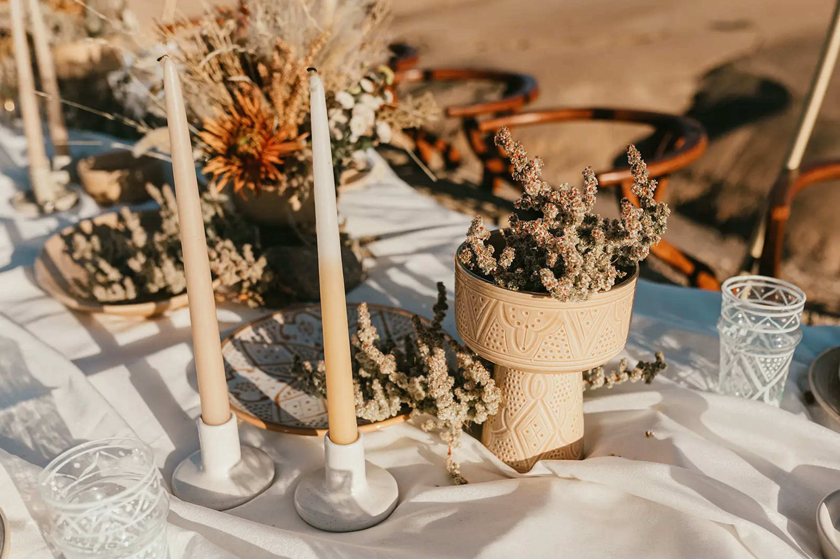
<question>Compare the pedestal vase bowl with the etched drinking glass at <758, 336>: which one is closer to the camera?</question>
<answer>That would be the pedestal vase bowl.</answer>
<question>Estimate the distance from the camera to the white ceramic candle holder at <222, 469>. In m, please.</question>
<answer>Somewhere near 0.707 metres.</answer>
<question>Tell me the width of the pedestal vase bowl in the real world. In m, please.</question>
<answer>Close to 0.126 metres.</answer>
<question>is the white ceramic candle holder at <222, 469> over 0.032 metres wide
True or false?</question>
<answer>true</answer>
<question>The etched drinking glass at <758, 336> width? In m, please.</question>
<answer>Approximately 0.071 metres.</answer>
